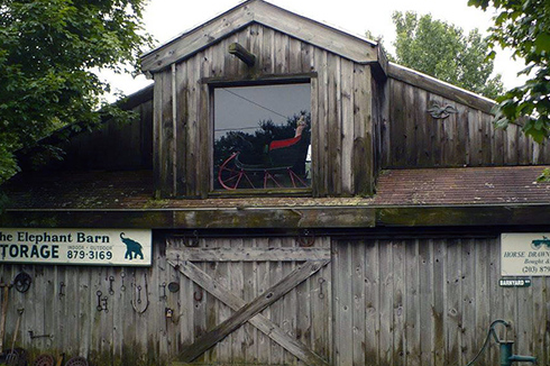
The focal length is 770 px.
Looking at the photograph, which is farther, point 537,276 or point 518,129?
point 518,129

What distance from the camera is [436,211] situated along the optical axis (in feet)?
35.9

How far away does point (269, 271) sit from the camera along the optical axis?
11707mm

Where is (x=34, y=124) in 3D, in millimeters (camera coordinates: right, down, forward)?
(-4234, -1036, 13506)

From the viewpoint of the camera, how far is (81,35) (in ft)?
46.2

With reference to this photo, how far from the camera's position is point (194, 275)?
12.0 metres

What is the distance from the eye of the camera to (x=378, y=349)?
11314 millimetres

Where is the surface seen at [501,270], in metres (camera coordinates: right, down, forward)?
(3.25, 1.25, 10.98)

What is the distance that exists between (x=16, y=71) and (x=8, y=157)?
1.36 m

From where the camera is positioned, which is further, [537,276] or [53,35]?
[53,35]

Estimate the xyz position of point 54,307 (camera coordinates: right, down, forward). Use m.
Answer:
(-3.62, 2.04, 12.59)

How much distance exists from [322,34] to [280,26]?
695 millimetres

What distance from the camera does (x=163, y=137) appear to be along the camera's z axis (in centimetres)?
1241

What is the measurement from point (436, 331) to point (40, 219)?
6.49 meters

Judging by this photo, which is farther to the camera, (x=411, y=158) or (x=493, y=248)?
(x=411, y=158)

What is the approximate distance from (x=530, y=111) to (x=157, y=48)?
24.5 feet

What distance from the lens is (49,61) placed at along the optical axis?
43.4ft

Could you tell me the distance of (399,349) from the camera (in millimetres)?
11250

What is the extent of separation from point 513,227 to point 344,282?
2581 mm

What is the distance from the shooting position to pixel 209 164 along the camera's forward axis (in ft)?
40.2

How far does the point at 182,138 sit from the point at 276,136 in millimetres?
1526
